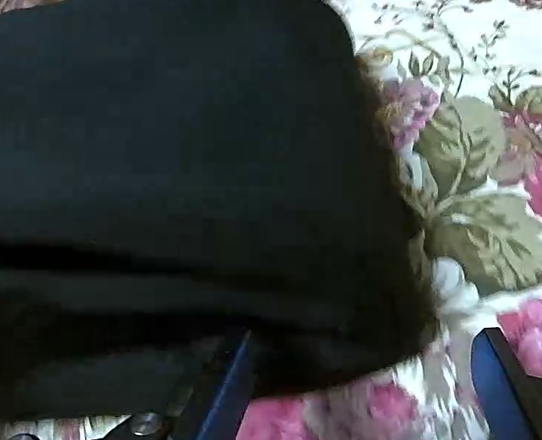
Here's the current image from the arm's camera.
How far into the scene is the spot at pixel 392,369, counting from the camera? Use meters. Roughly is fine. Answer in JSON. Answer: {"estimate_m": 0.14}
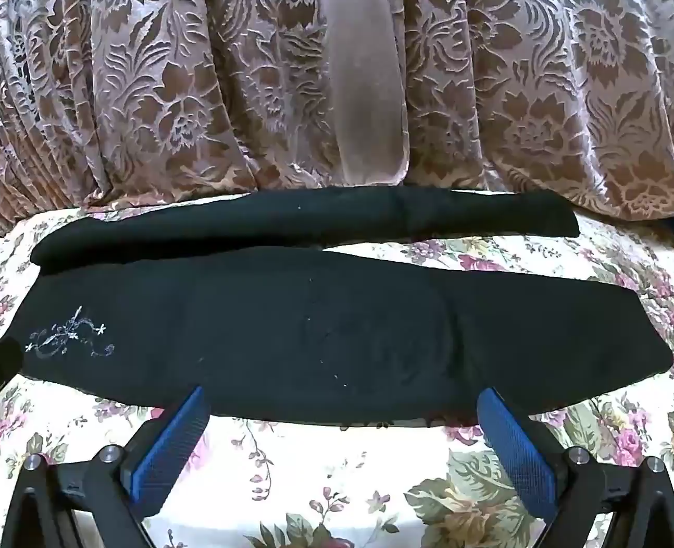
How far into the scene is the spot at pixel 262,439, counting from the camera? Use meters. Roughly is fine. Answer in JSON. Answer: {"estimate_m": 0.19}
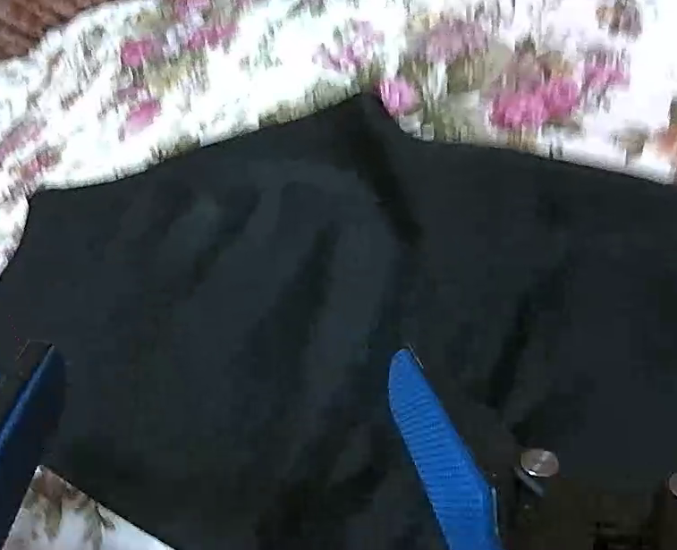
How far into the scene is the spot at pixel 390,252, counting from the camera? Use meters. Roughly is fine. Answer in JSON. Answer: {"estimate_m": 0.24}
